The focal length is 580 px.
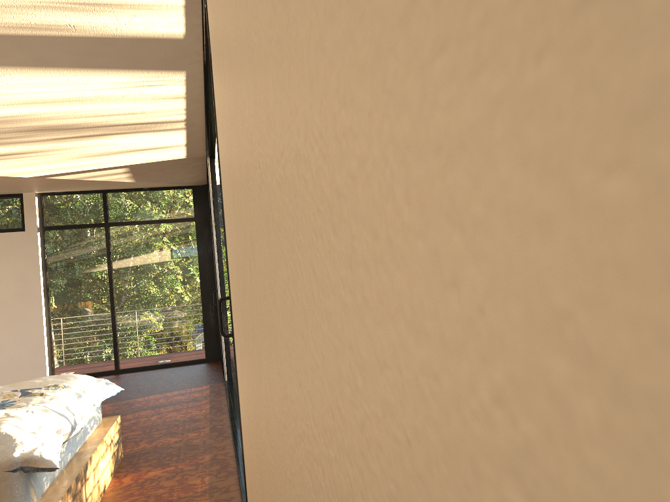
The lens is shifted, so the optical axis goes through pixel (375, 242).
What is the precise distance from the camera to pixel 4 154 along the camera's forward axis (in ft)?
15.1

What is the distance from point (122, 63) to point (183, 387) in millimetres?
3851

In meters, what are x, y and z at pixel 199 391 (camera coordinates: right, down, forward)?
(-1.78, 1.51, 5.87)

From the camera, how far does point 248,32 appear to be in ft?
1.58

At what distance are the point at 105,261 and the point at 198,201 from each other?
4.77 ft

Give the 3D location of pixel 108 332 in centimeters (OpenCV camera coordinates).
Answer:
(-357, 120, 772)

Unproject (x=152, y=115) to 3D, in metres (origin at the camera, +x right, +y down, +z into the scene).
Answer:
(-1.74, -1.00, 4.53)

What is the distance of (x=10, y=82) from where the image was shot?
3.30 m

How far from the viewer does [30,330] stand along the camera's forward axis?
737cm

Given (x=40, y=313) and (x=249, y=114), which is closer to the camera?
(x=249, y=114)

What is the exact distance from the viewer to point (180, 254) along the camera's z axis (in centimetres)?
804

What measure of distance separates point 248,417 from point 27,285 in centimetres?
767

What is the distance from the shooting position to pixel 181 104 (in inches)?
175

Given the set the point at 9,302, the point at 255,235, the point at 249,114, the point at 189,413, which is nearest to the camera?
the point at 249,114

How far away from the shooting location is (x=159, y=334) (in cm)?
789

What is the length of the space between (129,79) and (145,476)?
2425 mm

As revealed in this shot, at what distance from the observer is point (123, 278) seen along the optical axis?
7.81m

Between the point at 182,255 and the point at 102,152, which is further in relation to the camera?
the point at 182,255

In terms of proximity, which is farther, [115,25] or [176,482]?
[176,482]

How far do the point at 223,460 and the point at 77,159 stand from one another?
3.28m

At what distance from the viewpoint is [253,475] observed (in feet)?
3.31

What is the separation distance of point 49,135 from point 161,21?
1.98 meters

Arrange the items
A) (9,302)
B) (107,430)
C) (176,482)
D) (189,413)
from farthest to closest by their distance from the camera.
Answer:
1. (9,302)
2. (189,413)
3. (107,430)
4. (176,482)
